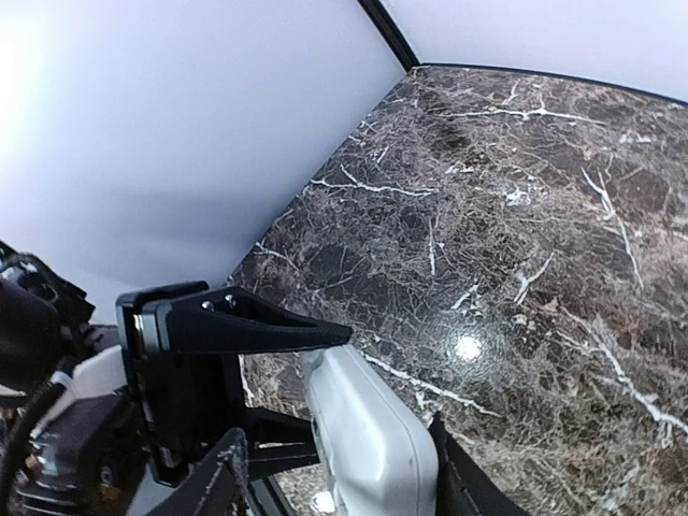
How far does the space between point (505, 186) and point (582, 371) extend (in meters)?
0.25

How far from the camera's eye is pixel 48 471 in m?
0.07

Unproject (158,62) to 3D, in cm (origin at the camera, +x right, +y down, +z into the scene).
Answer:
(-30.3, -33.7, 52.4)

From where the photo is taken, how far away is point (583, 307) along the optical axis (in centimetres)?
29.9

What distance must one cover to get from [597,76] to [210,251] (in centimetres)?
76.5

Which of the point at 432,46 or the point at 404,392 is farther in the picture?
the point at 432,46

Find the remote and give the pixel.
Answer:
[371, 430]

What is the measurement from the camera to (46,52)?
41.2 centimetres

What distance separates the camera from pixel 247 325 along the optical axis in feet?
0.47

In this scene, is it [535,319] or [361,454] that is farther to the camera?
[535,319]

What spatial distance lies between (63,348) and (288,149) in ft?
2.04

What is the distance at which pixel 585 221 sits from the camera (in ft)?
1.11

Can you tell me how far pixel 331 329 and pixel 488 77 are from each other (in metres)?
0.60

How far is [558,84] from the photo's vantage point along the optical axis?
45.0 centimetres

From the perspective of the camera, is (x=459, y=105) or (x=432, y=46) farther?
(x=432, y=46)

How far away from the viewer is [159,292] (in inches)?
6.39

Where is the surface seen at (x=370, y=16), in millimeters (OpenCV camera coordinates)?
(79, -528, 683)

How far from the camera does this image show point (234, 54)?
0.59 metres
